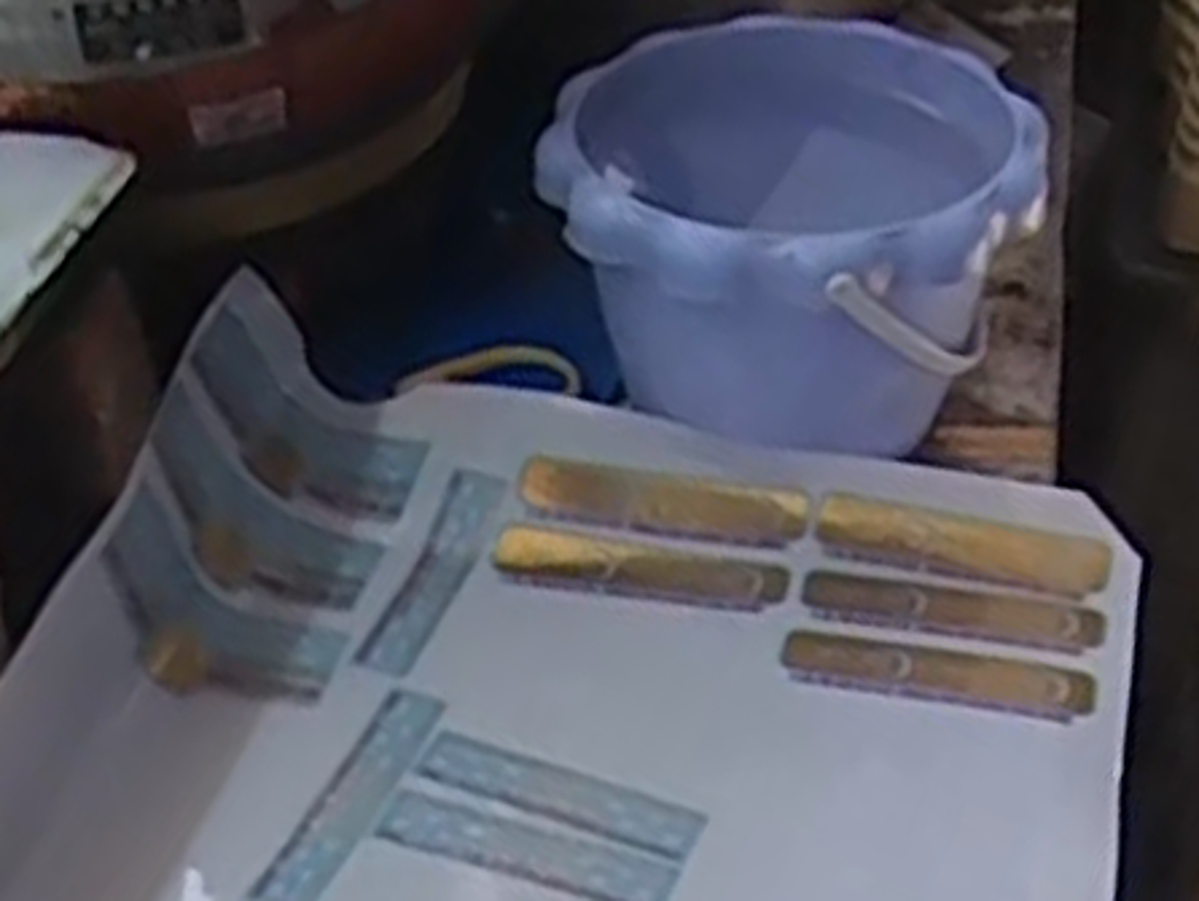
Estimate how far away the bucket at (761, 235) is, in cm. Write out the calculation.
Edge pixels: (533, 185), (1050, 185)
True size ≈ 17.6 cm
Size in the image = 1050 - 533 = 517 px
Focal length ≈ 1900 px
Depth = focal length · true size / size in the image = 1900 · 17.6 / 517 = 64.7 cm
